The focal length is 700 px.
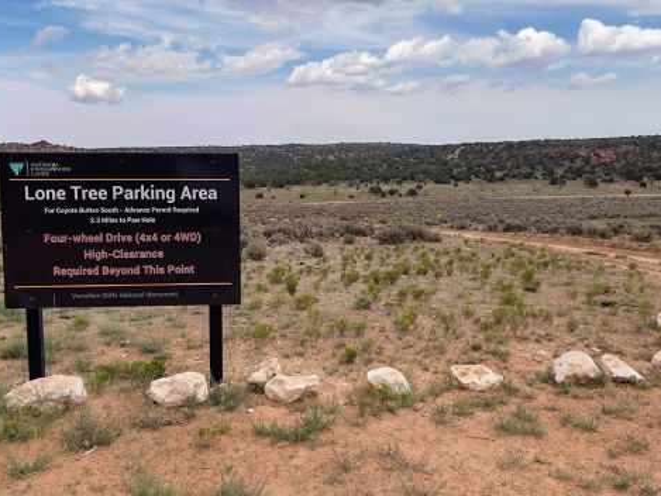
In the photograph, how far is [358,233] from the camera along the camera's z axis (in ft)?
85.3

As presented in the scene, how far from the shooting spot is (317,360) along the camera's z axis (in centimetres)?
806

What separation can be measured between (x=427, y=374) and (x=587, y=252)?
14.3 metres

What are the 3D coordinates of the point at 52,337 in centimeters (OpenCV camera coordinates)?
(-361, 116, 891)

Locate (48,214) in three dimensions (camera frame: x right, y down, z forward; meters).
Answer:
(-2.65, -0.31, 6.43)

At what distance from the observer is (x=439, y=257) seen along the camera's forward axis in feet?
61.1

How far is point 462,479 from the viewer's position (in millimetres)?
5019

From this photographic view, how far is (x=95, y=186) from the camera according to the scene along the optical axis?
6.43 meters

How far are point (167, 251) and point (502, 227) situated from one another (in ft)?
82.0

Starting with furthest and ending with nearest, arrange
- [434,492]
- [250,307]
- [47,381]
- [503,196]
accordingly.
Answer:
[503,196] → [250,307] → [47,381] → [434,492]

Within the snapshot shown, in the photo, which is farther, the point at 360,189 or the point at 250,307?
the point at 360,189

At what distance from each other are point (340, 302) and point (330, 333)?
2.47 m

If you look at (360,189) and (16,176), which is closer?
(16,176)

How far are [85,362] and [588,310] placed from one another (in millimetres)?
7490

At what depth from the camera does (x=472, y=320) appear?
1008 centimetres

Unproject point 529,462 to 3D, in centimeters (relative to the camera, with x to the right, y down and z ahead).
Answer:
(149, 161, 530)

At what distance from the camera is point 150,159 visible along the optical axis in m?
6.48

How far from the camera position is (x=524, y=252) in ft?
64.1

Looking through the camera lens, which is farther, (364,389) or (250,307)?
(250,307)

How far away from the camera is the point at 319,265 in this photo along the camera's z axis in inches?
662

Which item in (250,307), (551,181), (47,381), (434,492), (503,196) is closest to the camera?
(434,492)

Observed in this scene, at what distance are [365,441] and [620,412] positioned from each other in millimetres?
2406

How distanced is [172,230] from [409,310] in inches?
186
